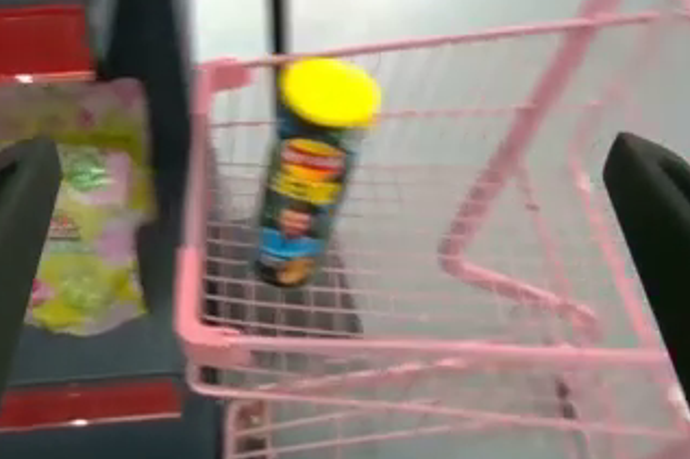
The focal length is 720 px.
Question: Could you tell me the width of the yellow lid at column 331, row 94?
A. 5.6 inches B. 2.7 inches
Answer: B

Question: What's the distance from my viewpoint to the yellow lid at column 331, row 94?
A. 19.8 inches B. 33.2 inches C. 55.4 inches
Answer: A

